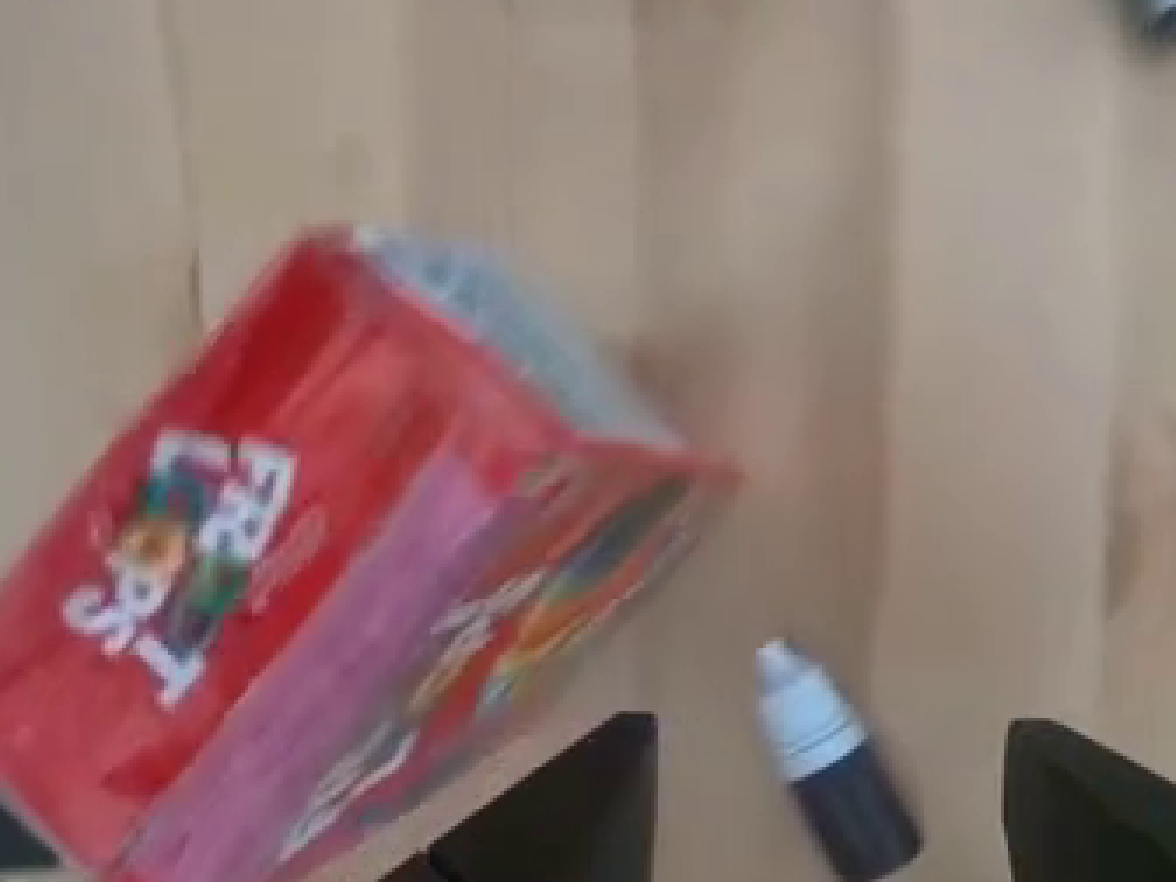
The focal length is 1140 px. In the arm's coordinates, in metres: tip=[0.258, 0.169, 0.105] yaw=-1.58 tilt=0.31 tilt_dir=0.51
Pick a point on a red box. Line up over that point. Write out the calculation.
Red box: at (306, 593)
Spot straight below the gripper: (893, 605)
Gap right in the image ~ -0.056 m
Gap up in the image ~ 0.014 m
Image right, in the arm's axes = (cos(yaw), sin(yaw)) = (cos(-1.58), sin(-1.58)) = (-0.009, -1.000)
Image up, in the arm's axes = (-sin(yaw), cos(yaw)) = (1.000, -0.009)
Move = gap right * image right + gap up * image up = -0.056 * (-0.009, -1.000) + 0.014 * (1.000, -0.009) = (0.015, 0.056) m
Target = tip + move = (0.258, 0.169) + (0.015, 0.056) = (0.273, 0.225) m
Length of the move = sqrt(0.015**2 + 0.056**2) = 0.058 m
Lined up before the move (within 0.02 m)? 0.058 >= 0.02, so no
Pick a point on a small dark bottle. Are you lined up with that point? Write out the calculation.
Small dark bottle: at (834, 768)
Spot straight below the gripper: (893, 605)
Gap right in the image ~ -0.011 m
Gap up in the image ~ -0.029 m
Image right, in the arm's axes = (cos(yaw), sin(yaw)) = (cos(-1.58), sin(-1.58)) = (-0.009, -1.000)
Image up, in the arm's axes = (-sin(yaw), cos(yaw)) = (1.000, -0.009)
Move = gap right * image right + gap up * image up = -0.011 * (-0.009, -1.000) + (-0.029) * (1.000, -0.009) = (-0.029, 0.011) m
Target = tip + move = (0.258, 0.169) + (-0.029, 0.011) = (0.229, 0.180) m
Length of the move = sqrt((-0.029)**2 + 0.011**2) = 0.031 m
Lined up (within 0.02 m)? 0.031 >= 0.02, so no
